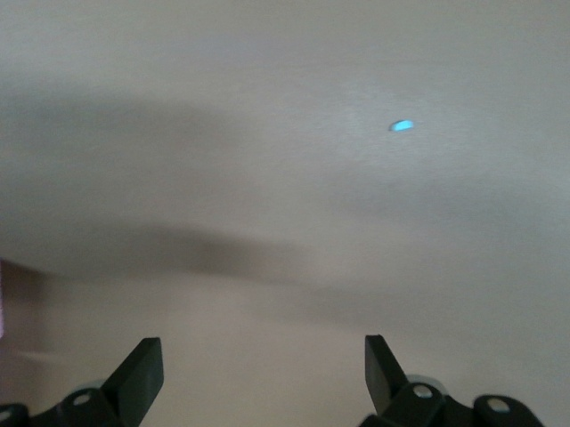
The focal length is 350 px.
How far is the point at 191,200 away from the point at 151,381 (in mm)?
122

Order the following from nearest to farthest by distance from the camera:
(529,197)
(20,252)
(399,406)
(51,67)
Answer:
(399,406)
(51,67)
(20,252)
(529,197)

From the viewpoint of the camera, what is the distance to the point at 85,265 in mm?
234

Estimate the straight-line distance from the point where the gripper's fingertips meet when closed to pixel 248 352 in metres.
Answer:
0.115

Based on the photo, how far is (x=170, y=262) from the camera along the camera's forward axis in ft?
0.791

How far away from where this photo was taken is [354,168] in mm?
241

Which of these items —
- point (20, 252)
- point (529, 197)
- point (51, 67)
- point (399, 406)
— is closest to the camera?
point (399, 406)

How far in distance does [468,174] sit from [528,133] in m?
0.053

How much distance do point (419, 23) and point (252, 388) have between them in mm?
292

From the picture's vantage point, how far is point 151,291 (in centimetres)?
24.4

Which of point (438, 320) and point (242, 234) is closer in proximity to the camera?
point (242, 234)

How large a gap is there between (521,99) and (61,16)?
0.993ft

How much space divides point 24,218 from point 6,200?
15 millimetres

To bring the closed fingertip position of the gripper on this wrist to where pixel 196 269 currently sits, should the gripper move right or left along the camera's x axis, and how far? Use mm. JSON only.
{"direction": "left", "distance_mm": 54}

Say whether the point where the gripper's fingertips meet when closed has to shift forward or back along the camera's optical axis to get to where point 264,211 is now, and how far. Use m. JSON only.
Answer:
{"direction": "forward", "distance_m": 0.076}

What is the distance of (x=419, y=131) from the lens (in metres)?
0.240

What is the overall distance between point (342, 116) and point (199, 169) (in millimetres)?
102

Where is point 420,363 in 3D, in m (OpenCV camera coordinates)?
(0.113, 0.126, 0.290)

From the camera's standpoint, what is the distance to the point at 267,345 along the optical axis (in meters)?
0.267

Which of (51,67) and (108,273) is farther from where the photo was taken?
(108,273)

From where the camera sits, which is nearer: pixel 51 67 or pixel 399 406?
pixel 399 406

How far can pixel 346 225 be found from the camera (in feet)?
0.822

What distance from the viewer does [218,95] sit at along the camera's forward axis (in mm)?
218

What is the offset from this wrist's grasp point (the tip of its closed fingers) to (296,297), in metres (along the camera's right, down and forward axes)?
(0.018, 0.003, 0.096)

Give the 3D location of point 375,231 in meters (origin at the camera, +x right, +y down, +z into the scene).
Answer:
(0.065, 0.012, 0.254)

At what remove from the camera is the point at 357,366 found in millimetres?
282

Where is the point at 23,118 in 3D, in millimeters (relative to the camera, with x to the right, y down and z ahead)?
(-160, -59, 208)
